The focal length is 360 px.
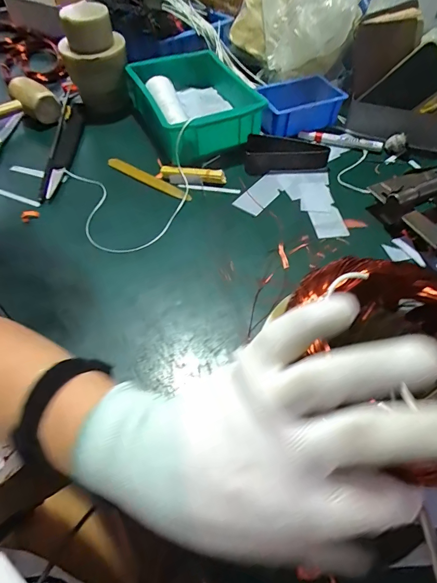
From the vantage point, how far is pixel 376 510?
0.473 feet

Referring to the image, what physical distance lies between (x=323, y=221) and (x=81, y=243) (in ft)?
1.108

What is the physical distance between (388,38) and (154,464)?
2.108 feet

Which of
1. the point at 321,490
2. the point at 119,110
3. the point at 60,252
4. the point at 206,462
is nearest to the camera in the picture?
the point at 321,490

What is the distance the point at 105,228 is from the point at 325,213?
1.037ft

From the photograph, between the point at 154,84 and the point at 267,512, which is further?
the point at 154,84

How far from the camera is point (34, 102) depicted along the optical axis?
1.985 feet

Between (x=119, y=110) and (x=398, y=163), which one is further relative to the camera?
(x=119, y=110)

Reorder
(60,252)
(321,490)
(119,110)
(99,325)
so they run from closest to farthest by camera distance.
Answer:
(321,490), (99,325), (60,252), (119,110)

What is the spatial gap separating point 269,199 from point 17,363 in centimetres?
40.9

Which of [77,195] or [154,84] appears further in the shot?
[154,84]

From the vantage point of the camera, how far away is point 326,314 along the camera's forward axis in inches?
6.44

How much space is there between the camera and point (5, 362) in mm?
241

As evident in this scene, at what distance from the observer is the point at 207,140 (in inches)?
22.27

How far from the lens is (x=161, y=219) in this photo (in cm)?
50.4

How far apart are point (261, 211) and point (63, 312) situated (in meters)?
0.304

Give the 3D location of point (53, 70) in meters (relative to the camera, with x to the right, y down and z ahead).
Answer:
(-0.340, -0.454, 0.735)

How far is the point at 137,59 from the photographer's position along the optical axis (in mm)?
639

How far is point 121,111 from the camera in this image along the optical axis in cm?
65.2

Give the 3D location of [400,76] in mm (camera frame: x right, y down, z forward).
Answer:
(275, -324, 539)

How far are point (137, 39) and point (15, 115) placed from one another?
0.250 m

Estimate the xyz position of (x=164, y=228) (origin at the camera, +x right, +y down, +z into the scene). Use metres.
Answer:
(-0.075, -0.088, 0.497)

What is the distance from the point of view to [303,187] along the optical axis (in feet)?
1.810
